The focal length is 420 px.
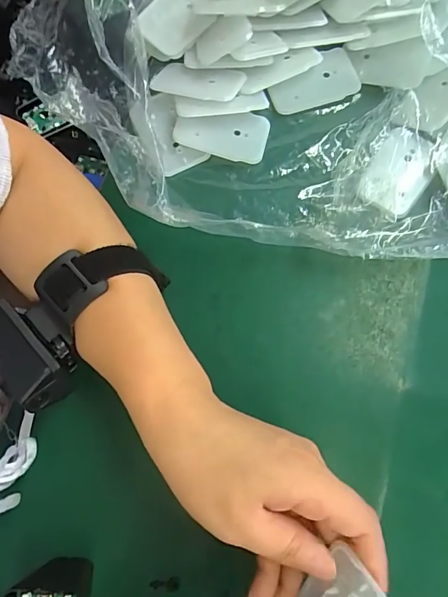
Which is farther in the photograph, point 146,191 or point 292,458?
point 146,191

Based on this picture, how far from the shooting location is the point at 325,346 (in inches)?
11.27

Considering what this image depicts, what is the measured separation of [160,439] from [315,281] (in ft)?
0.505

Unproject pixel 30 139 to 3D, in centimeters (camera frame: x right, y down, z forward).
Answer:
(-12.2, -10.1, 26.3)

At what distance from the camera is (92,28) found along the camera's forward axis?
0.941 feet

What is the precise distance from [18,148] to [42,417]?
6.85 inches

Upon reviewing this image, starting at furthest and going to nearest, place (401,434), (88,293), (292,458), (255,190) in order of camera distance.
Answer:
(255,190) > (401,434) > (88,293) > (292,458)

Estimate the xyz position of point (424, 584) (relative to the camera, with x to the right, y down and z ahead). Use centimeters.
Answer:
(12.3, 17.5, 26.1)

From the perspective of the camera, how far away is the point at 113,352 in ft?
0.711

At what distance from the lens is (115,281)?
0.770 ft

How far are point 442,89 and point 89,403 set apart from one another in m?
0.339

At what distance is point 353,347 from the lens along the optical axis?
284 mm

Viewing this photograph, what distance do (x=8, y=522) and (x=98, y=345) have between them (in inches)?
5.58

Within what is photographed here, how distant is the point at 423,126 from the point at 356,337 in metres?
0.158

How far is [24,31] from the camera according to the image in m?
0.296

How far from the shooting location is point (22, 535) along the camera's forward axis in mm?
270

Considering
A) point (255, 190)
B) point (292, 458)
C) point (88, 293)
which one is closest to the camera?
point (292, 458)

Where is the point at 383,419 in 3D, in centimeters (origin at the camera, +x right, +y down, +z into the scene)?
(10.4, 7.8, 27.4)

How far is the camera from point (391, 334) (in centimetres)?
28.5

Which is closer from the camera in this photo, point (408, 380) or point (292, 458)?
point (292, 458)

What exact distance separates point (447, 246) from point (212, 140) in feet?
0.598

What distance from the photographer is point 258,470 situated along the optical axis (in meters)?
0.188

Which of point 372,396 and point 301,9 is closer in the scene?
point 372,396
